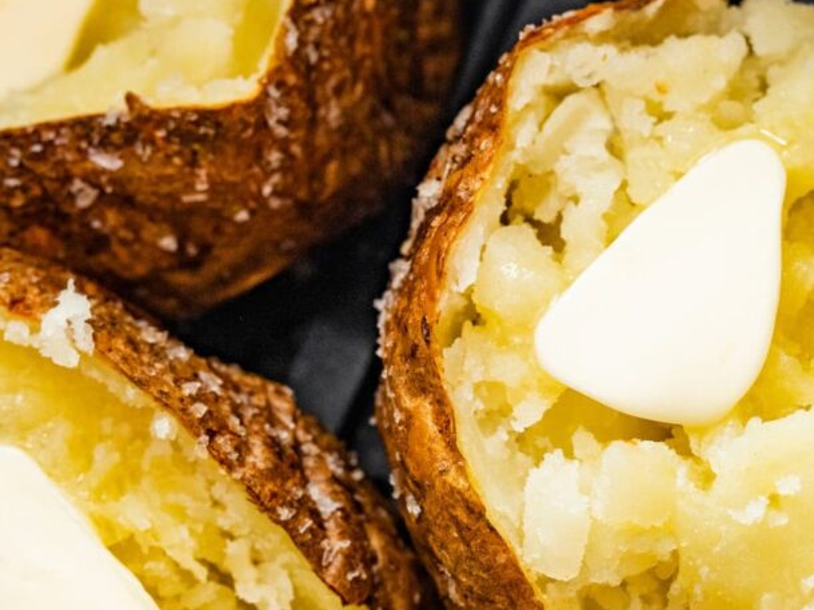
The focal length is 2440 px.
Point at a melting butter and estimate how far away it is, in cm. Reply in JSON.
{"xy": [678, 298], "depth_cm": 22.7}
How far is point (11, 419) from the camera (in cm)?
23.8
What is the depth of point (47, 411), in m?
0.239
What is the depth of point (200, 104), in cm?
24.9
